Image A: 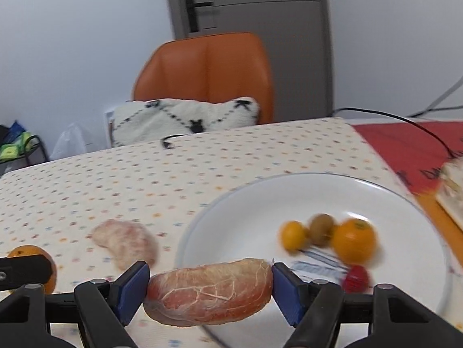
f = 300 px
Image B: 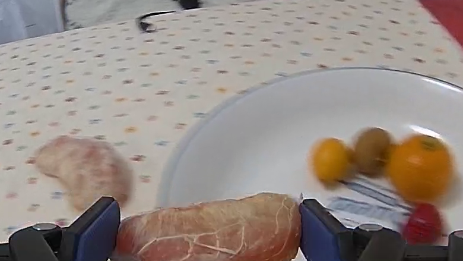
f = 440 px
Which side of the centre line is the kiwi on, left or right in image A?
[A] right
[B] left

A

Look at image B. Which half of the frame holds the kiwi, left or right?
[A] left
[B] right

B

